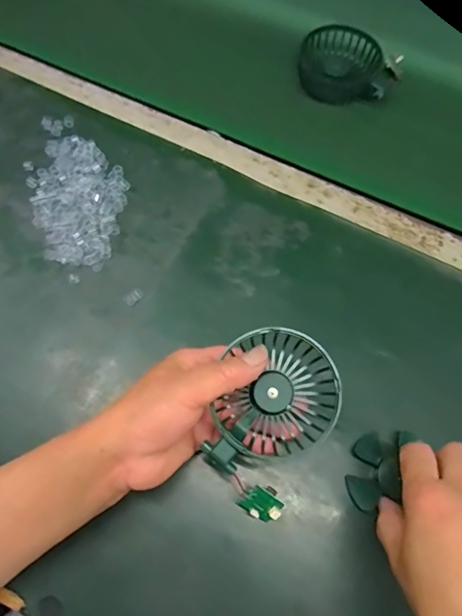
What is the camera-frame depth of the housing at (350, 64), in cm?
52.1
